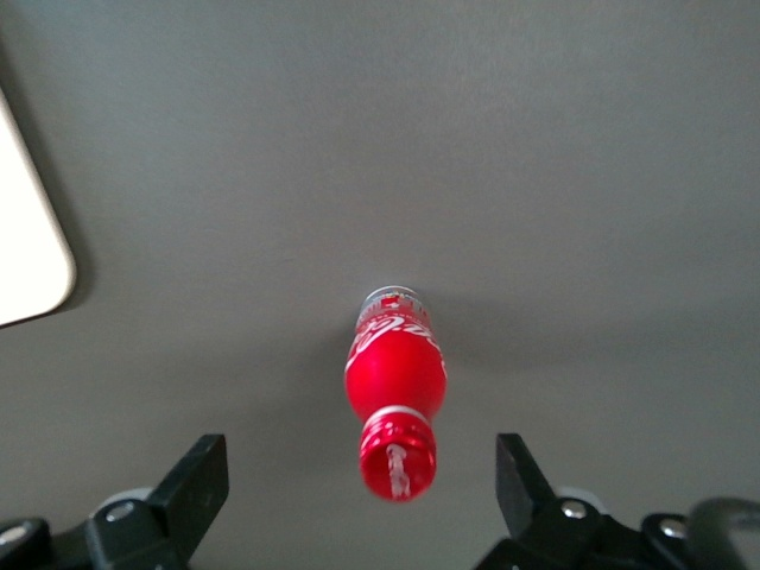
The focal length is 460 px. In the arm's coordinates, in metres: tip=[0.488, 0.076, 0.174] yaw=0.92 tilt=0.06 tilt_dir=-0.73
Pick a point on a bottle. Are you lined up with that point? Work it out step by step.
Bottle: at (398, 378)
Where the gripper would land: (357, 434)
Gap right in the image ≈ 0.015 m
Gap up in the image ≈ 0.008 m
Image right, in the arm's axes = (cos(yaw), sin(yaw)) = (cos(0.92), sin(0.92)) = (0.606, 0.796)
Image up, in the arm's axes = (-sin(yaw), cos(yaw)) = (-0.796, 0.606)
Move = gap right × image right + gap up × image up = 0.015 × (0.606, 0.796) + 0.008 × (-0.796, 0.606) = (0.003, 0.017) m
Target = tip + move = (0.488, 0.076) + (0.003, 0.017) = (0.491, 0.093) m
Length of the move = √(0.003² + 0.017²) = 0.017 m
Lined up (within 0.02 m)? 0.017 < 0.02, so yes
